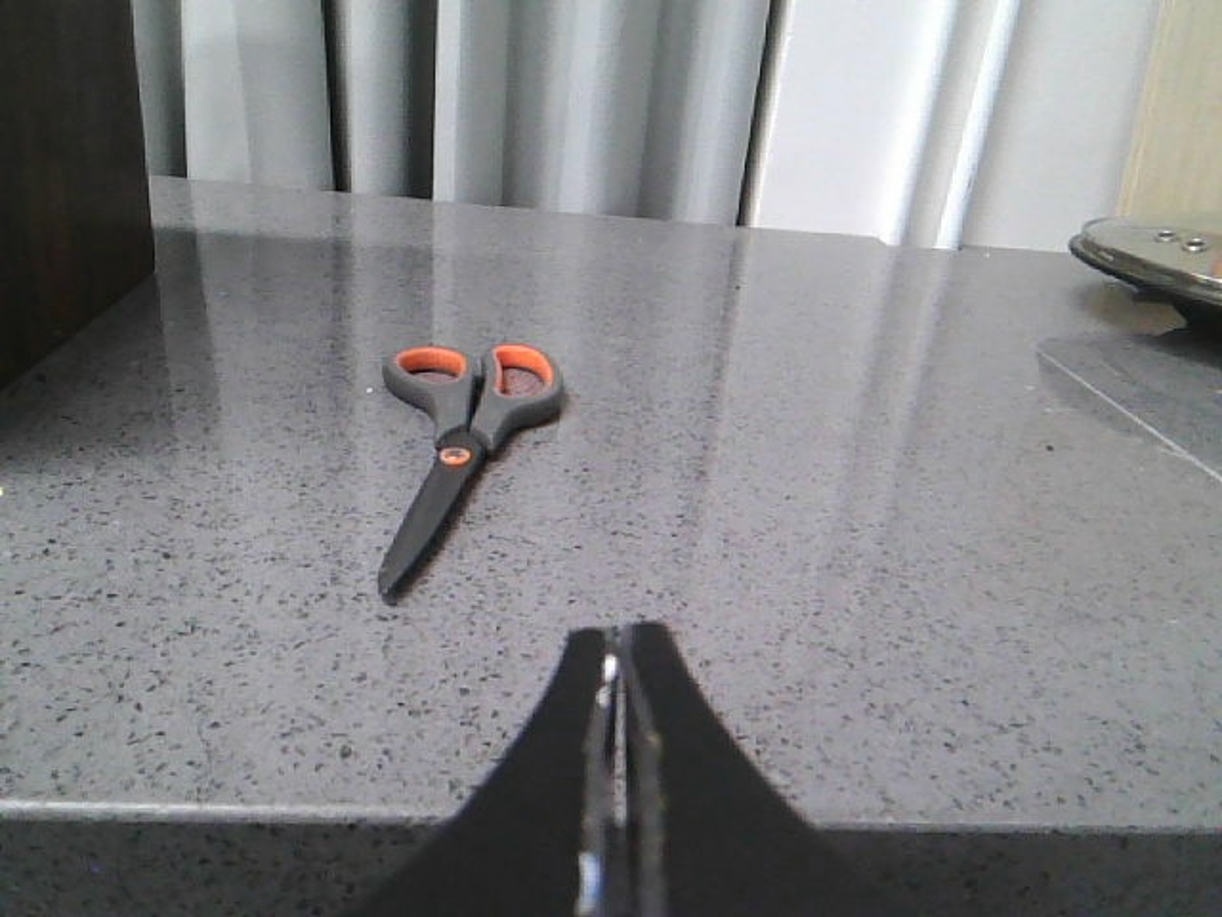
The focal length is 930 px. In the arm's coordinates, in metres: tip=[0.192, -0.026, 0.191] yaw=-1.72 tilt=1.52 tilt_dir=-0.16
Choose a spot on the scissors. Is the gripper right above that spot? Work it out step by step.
Scissors: pixel (503, 392)
Going straight down, the gripper lands: below the picture
Error right in the picture ≈ -0.042 m
Error up in the picture ≈ 0.290 m
Picture right, in the arm's axes = (cos(yaw), sin(yaw)) = (cos(-1.72), sin(-1.72)) = (-0.149, -0.989)
Picture up, in the arm's axes = (-sin(yaw), cos(yaw)) = (0.989, -0.149)
Move = error right × picture right + error up × picture up = -0.042 × (-0.149, -0.989) + 0.290 × (0.989, -0.149) = (0.293, -0.002) m
Goal = tip + move = (0.192, -0.026) + (0.293, -0.002) = (0.485, -0.028) m
Distance to move = √(0.293² + (-0.002)²) = 0.293 m
Lined up (within 0.02 m)? 0.293 ≥ 0.02, so no
